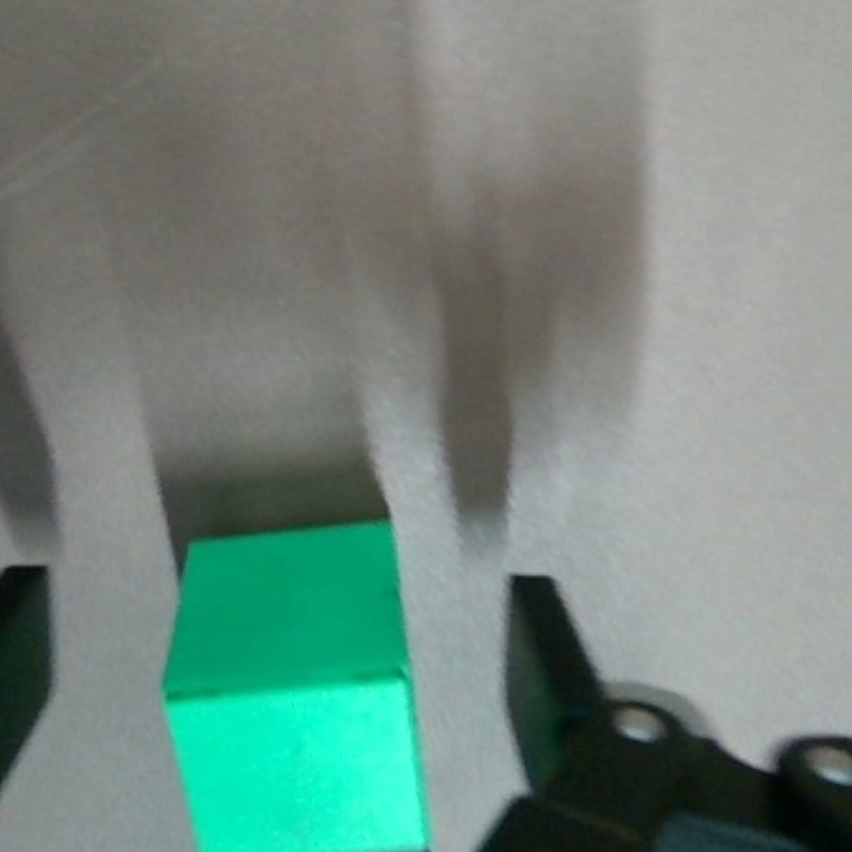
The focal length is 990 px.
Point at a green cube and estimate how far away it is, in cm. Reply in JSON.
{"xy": [290, 708], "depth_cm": 12.5}
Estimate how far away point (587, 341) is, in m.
0.153
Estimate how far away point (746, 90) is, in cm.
14.0
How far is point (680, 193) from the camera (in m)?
0.145
